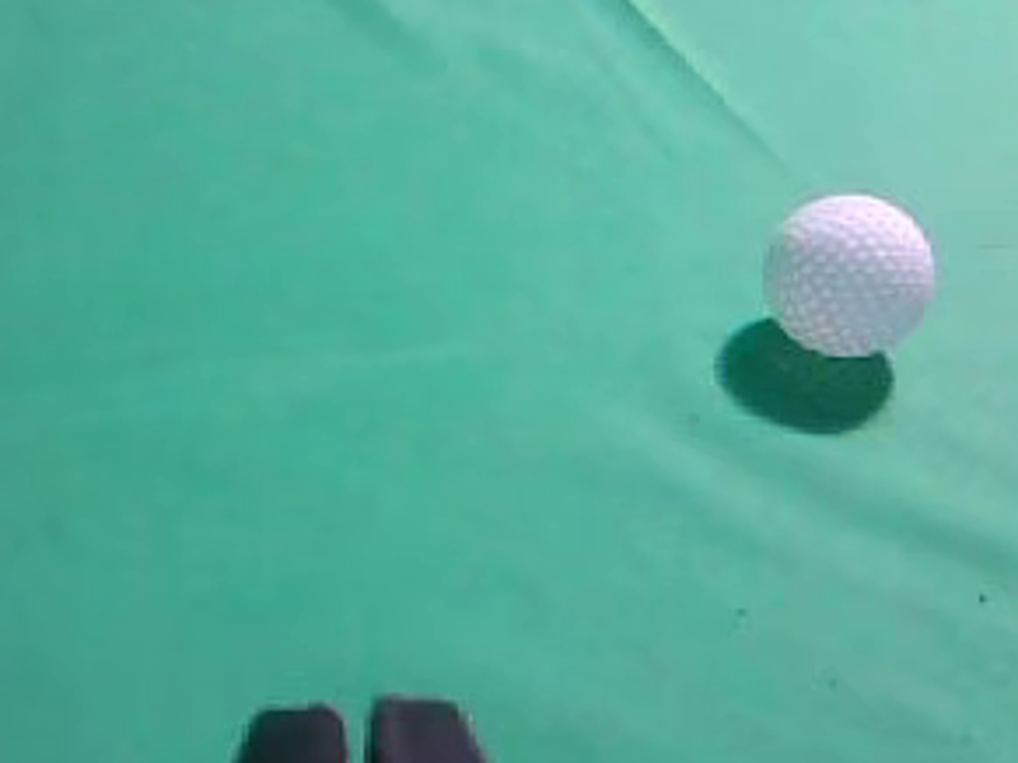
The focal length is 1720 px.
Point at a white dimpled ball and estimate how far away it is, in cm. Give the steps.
Position in the image: (851, 257)
Endpoints: (767, 276), (935, 276)
Size in the image = 935 - 767 = 168 px
Real size: about 3.8 cm
Depth = focal length * real size / size in the image = 1720 * 3.8 / 168 = 38.9 cm
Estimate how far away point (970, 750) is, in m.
0.334
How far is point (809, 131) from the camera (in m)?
0.515
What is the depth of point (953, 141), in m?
0.513
